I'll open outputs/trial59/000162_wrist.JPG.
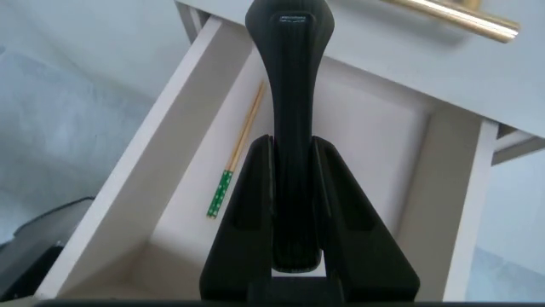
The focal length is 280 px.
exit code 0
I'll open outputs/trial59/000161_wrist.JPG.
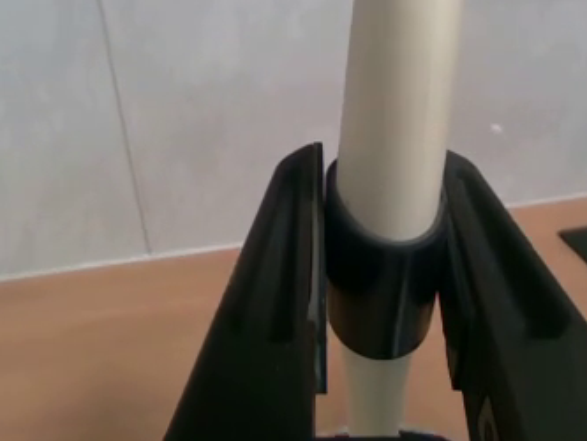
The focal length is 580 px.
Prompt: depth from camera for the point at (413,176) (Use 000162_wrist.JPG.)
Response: Around 17.0 inches.

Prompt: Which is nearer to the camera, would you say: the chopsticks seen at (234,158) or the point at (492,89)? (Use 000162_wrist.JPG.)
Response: The point at (492,89).

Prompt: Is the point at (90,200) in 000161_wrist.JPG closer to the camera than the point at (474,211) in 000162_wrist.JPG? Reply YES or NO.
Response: NO.

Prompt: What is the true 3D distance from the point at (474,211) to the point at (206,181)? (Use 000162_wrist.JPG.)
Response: Around 13.6 inches.

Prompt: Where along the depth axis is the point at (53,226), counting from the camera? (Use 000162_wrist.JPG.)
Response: Around 21.2 inches.

